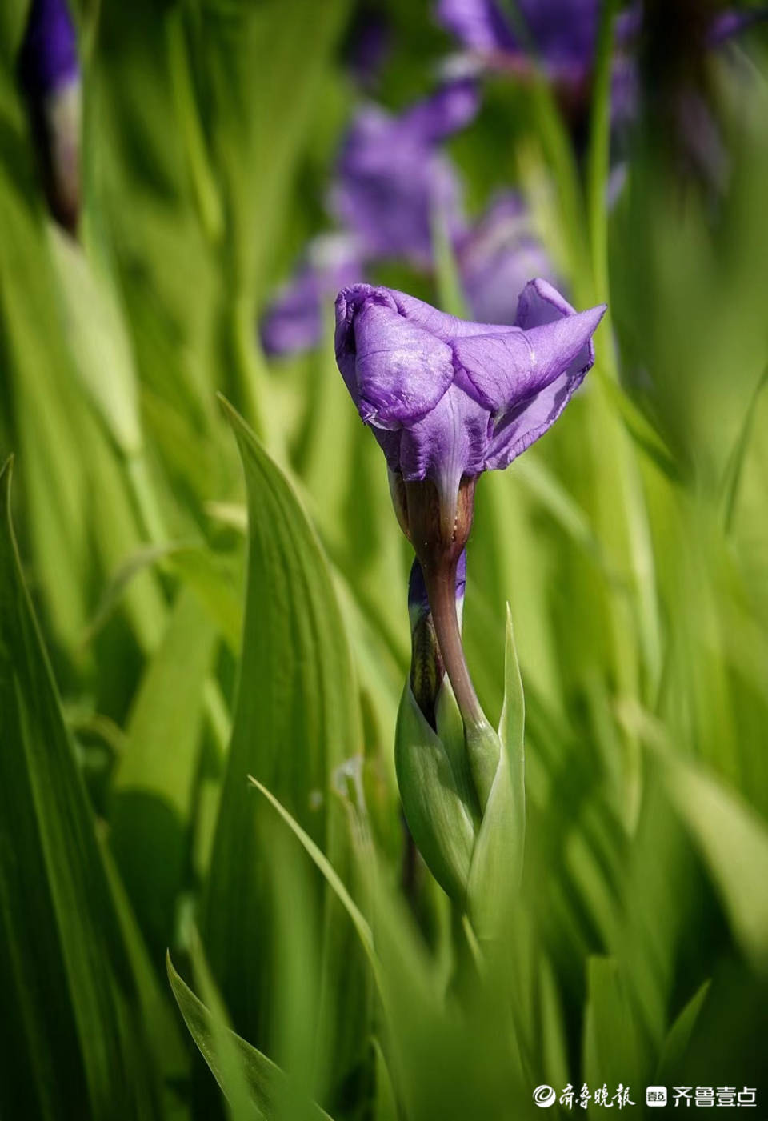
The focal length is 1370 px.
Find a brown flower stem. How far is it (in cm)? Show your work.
Location: (440, 567)
Edges: (426, 480), (485, 807)
Size in the image = sqrt((485 - 426)^2 + (807 - 480)^2) = 332 px
Real size: about 5.7 cm
Distance = focal length * real size / size in the image = 1370 * 5.7 / 332 = 23.5 cm
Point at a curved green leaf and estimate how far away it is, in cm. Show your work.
Location: (279, 738)
Edges: (239, 416), (262, 1044)
Size in the image = sqrt((262 - 239)^2 + (1044 - 416)^2) = 628 px
Real size: about 13.3 cm
Distance = focal length * real size / size in the image = 1370 * 13.3 / 628 = 29.0 cm
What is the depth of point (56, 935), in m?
0.284
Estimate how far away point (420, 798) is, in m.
0.233
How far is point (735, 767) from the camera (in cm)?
32.5
